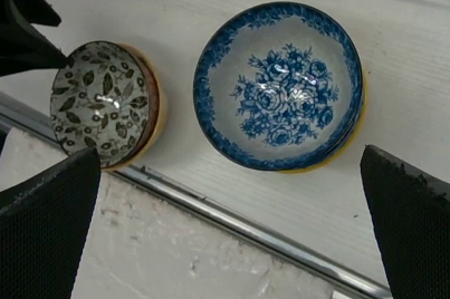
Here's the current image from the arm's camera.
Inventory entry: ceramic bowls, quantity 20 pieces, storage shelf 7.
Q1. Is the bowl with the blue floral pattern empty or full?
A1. Empty

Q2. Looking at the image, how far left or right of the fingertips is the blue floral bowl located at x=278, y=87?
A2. Looks like 3.5 cm to the right.

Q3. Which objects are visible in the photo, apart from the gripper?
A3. Patterned bowls, a metal rail and pale surfaces

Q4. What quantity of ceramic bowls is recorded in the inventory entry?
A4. The recorded quantity is 20 pieces.

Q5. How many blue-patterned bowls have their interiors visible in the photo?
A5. There is one blue-patterned bowl with its interior visible.

